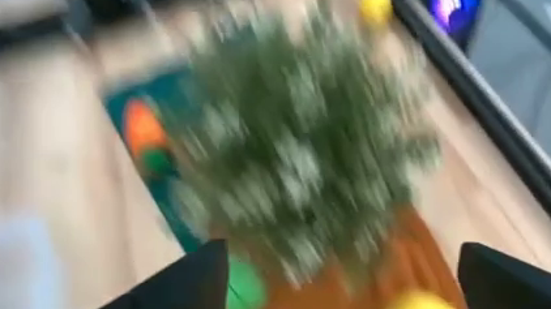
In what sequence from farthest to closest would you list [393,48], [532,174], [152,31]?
[152,31] → [393,48] → [532,174]

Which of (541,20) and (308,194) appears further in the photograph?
(541,20)

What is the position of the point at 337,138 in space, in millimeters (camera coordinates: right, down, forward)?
(35, -8, 240)

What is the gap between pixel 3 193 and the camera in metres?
0.482

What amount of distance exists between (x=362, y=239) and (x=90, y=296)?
0.279 meters

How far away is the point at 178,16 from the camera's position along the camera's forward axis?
0.630 meters

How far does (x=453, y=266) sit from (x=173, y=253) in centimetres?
26.3

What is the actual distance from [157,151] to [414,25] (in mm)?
350

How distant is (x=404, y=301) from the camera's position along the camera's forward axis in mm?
324

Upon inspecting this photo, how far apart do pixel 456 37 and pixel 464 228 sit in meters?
0.894

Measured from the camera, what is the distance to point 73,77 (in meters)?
0.582

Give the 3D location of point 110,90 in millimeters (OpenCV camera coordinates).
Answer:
(-208, -80, 554)

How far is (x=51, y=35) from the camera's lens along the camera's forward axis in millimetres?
622

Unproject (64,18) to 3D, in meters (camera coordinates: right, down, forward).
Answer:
(-0.295, -0.190, 0.625)

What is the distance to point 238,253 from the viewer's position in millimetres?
272

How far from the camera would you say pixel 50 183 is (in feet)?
1.581

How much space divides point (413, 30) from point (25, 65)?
1.719 ft

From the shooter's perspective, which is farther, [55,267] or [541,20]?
[541,20]

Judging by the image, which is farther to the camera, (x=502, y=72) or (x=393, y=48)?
(x=502, y=72)

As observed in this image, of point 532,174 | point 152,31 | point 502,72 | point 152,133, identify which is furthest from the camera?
point 502,72

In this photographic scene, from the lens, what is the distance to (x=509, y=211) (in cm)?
38.8

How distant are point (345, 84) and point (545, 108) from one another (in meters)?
1.549

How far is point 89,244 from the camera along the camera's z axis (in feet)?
1.407
